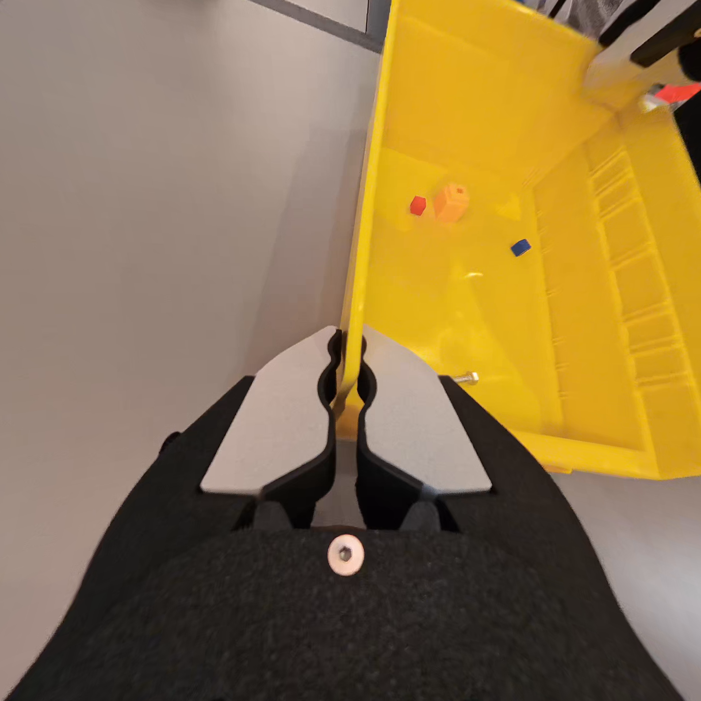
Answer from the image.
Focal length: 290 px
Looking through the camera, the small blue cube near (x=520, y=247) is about ten inches away.
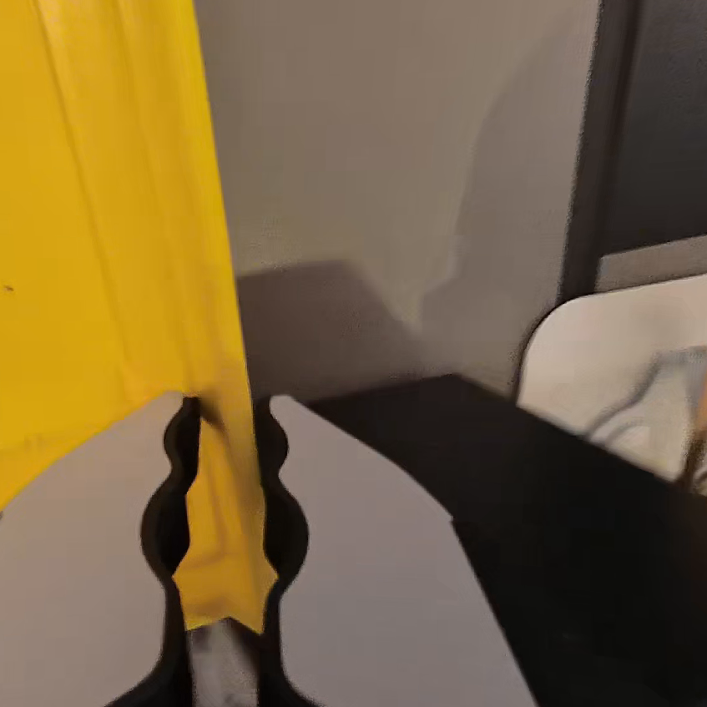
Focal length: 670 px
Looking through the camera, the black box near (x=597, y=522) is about nine inches away.
